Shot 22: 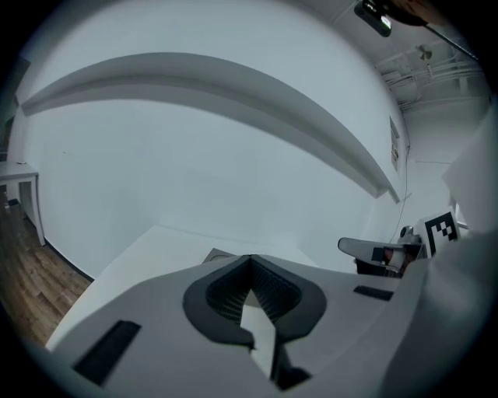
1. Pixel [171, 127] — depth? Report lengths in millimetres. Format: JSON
{"value_mm": 422}
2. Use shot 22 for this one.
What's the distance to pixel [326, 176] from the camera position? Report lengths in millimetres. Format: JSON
{"value_mm": 673}
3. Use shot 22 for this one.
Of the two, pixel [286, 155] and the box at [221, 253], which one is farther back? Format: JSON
{"value": "pixel [286, 155]"}
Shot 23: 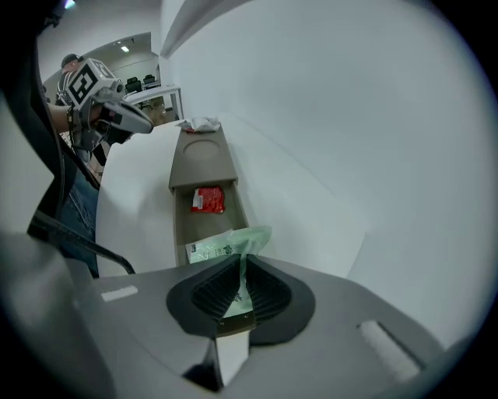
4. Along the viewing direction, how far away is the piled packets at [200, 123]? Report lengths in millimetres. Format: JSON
{"value_mm": 258}
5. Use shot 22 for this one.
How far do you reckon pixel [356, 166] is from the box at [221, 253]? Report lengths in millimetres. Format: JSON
{"value_mm": 1132}
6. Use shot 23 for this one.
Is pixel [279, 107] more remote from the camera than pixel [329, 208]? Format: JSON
{"value": true}
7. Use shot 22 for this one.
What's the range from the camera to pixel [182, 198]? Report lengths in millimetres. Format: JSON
{"value_mm": 489}
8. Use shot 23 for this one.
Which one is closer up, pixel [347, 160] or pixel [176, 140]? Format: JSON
{"value": "pixel [347, 160]"}
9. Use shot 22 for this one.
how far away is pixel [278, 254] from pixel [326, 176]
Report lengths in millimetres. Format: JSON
{"value_mm": 566}
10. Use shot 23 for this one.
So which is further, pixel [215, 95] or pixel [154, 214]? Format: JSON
{"value": "pixel [215, 95]"}
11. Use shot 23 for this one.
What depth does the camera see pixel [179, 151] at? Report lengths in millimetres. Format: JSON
{"value_mm": 221}
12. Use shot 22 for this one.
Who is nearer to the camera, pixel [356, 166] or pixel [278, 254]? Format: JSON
{"value": "pixel [278, 254]"}
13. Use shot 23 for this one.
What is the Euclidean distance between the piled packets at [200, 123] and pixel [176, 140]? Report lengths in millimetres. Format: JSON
{"value_mm": 168}
